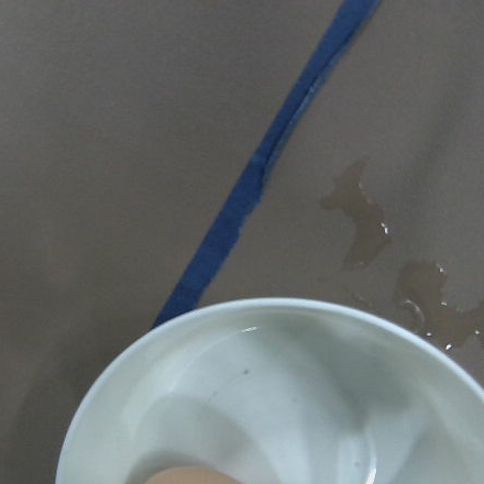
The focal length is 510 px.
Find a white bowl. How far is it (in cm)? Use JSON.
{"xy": [316, 402], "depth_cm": 16.8}
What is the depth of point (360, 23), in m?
0.155
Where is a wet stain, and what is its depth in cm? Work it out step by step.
Location: (348, 197)
Endpoints: (341, 175), (370, 260)
Apparent size = √((370 − 341)² + (260 − 175)²) = 90 px
Actual size ≈ 2.9 cm
Distance from the camera = focal length × actual size ÷ apparent size = 510 × 2.9 ÷ 90 = 16.4 cm
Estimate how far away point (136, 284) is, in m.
0.177
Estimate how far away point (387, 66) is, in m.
0.155
